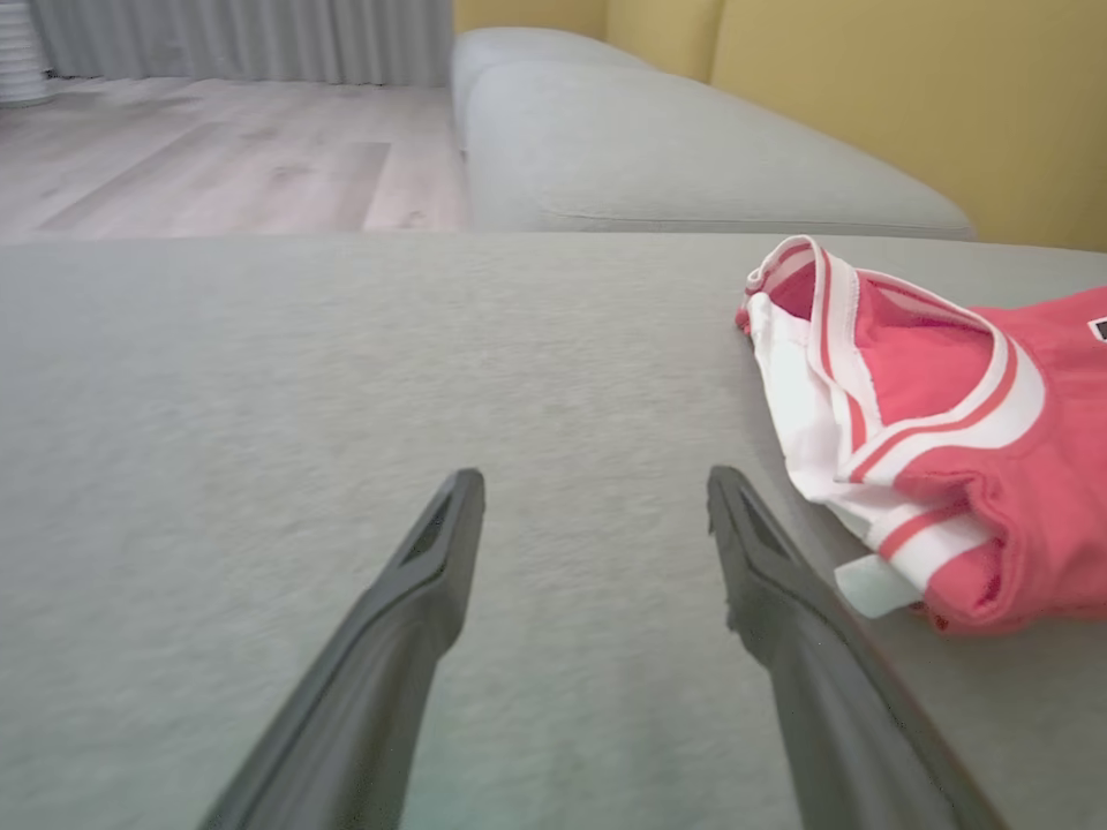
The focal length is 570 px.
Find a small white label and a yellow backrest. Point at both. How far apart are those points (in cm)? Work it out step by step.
Small white label: at (875, 583), depth ~ 14.0 cm
Yellow backrest: at (1007, 103), depth ~ 65.4 cm
Difference across the image ~ 61.6 cm
Depth difference = 65.4 - 14.0 = 51.4 cm
Distance = sqrt(difference across the image**2 + depth difference**2) = sqrt(61.6**2 + 51.4**2) = 80.2 cm
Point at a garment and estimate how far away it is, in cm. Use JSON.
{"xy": [1007, 438], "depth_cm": 14.7}
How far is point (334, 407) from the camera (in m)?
0.191
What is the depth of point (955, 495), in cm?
13.6
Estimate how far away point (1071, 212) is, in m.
0.607
